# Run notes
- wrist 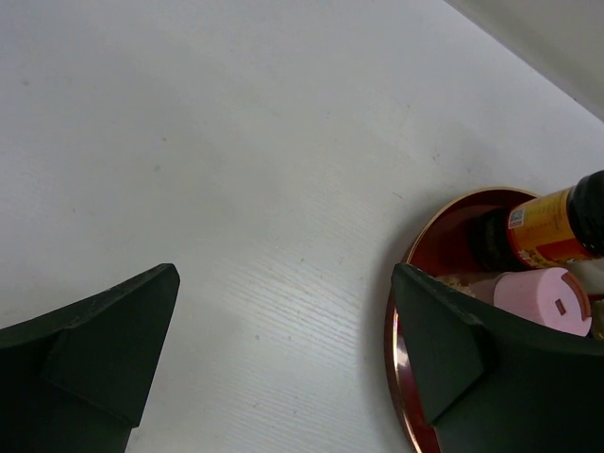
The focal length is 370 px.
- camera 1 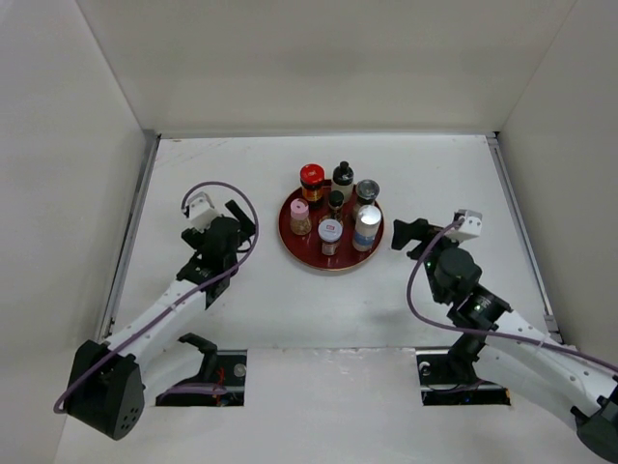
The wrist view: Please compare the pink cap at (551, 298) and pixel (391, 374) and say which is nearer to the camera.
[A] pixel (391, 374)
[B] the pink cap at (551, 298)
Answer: B
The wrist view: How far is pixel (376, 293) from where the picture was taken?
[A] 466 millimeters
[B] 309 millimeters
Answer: B
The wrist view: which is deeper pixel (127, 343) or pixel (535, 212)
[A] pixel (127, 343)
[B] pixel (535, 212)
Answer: B
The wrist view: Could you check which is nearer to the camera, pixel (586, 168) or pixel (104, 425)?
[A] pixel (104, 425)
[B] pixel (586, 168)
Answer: A
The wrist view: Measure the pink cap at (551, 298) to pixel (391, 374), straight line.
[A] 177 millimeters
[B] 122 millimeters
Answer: B
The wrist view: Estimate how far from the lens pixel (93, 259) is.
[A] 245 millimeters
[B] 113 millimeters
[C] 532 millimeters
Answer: A
